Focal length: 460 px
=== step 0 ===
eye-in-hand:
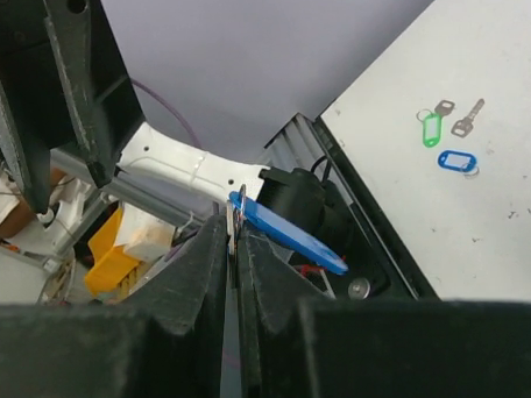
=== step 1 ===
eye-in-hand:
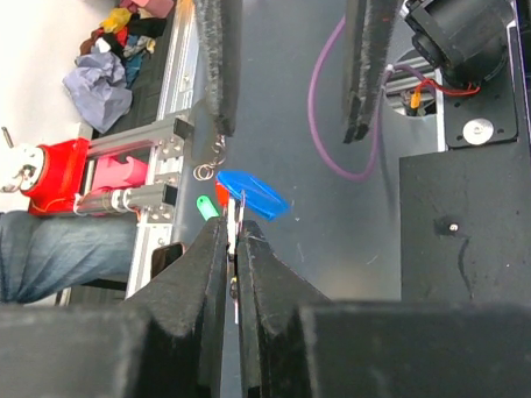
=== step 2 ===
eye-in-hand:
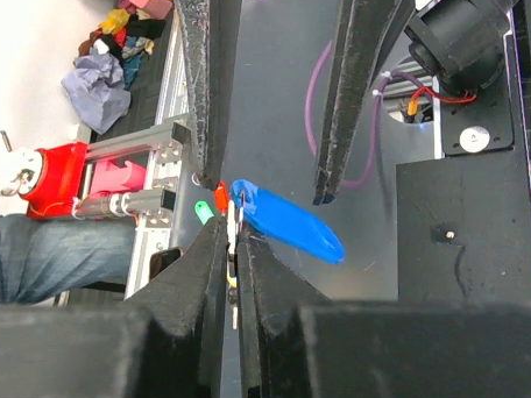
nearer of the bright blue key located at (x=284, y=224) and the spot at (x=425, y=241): the bright blue key located at (x=284, y=224)
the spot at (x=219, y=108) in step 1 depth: 4 inches
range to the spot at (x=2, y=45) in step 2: 82 inches
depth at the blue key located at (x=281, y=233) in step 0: 5 inches
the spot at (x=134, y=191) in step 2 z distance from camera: 32 inches
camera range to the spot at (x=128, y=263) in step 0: 40 inches
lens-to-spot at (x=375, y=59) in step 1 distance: 4 inches
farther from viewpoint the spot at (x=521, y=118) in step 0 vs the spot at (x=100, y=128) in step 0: the spot at (x=521, y=118) in step 0
